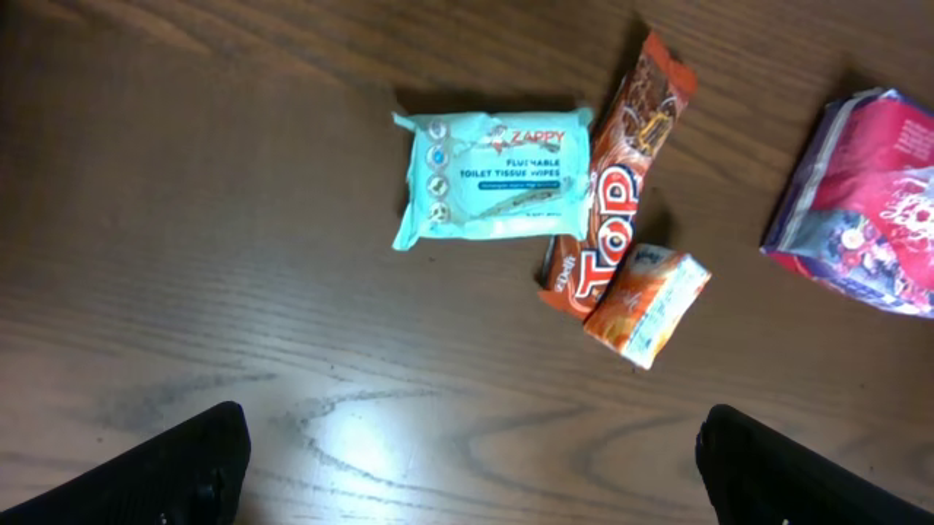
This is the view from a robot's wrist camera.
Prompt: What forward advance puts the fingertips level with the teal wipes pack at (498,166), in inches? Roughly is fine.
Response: ~8 in

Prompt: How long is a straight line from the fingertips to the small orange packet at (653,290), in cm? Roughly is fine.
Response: ~22 cm

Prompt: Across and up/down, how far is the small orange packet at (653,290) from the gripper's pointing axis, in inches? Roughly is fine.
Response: 4 in to the right, then 3 in down

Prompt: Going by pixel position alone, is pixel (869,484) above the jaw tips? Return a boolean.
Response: false

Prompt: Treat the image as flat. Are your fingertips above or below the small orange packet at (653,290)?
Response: below

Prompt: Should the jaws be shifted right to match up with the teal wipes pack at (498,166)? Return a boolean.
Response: true

